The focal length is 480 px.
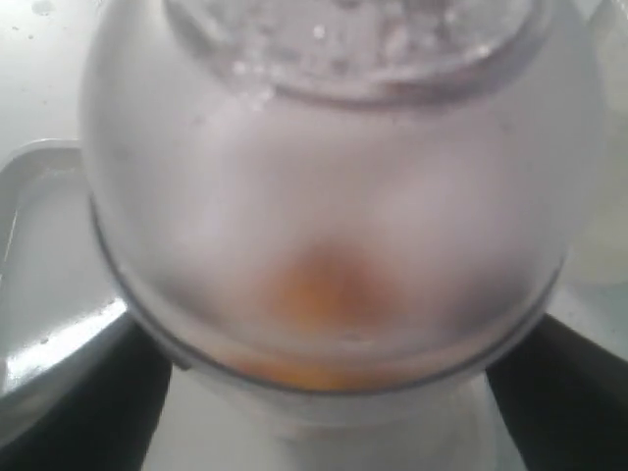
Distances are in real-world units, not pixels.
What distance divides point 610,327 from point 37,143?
0.303 meters

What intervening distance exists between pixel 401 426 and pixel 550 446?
128mm

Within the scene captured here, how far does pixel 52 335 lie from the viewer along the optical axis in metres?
0.223

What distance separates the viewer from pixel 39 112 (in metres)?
0.279

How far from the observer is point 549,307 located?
0.770ft

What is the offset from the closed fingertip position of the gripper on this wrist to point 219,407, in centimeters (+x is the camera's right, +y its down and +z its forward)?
(-4.2, 5.1, 9.1)

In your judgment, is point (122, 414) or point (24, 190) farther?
point (24, 190)

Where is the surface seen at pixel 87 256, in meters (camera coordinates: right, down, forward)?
(-0.111, 0.022, 0.240)

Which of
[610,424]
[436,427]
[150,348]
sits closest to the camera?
[610,424]

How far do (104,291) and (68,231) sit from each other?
0.040m

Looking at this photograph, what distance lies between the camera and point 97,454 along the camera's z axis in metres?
0.085

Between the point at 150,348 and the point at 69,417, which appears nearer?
the point at 69,417

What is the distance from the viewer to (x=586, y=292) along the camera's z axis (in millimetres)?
237

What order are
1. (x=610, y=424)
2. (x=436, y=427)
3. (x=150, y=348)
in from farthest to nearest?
(x=436, y=427) > (x=150, y=348) > (x=610, y=424)

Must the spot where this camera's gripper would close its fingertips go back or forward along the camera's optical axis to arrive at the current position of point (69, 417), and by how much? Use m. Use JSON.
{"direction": "back", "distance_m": 0.044}

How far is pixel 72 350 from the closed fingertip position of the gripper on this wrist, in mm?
152

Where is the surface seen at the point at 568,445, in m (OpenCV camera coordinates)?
(0.044, 0.040, 0.084)

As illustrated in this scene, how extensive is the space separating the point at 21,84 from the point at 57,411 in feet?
0.898

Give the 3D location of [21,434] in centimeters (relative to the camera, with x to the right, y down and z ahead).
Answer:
(-4.0, 3.0, 6.7)

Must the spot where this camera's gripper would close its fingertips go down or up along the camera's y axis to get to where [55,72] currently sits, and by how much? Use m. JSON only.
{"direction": "up", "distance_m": 0.118}

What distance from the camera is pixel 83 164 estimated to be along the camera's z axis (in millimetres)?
263

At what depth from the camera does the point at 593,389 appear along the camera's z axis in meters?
0.076

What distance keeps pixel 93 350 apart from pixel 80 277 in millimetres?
160

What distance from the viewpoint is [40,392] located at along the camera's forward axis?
0.259 feet

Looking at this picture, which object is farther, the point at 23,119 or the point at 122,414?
the point at 23,119

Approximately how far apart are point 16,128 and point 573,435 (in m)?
0.297

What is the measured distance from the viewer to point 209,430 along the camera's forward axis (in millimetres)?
207
